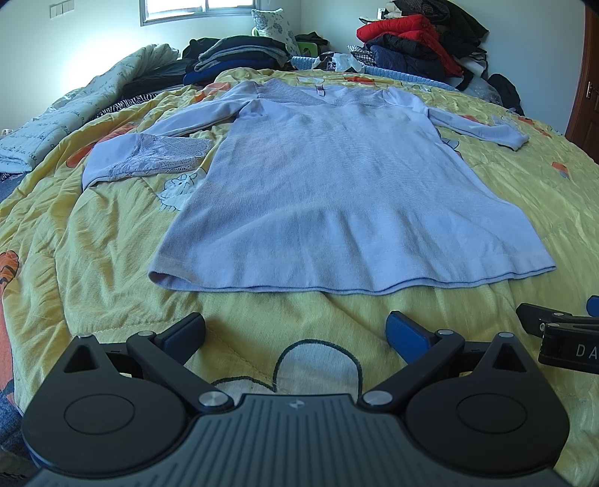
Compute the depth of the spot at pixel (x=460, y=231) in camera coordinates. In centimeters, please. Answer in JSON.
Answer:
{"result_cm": 19.7}
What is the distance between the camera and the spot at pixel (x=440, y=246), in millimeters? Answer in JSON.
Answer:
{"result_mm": 187}
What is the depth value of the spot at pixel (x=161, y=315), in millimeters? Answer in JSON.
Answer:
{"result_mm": 147}
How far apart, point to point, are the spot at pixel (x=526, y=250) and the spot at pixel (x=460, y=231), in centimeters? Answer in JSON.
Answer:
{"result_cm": 7.3}
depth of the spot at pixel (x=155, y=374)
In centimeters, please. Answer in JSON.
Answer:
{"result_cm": 6.8}
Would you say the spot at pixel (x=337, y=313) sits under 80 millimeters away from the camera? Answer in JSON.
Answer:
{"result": false}
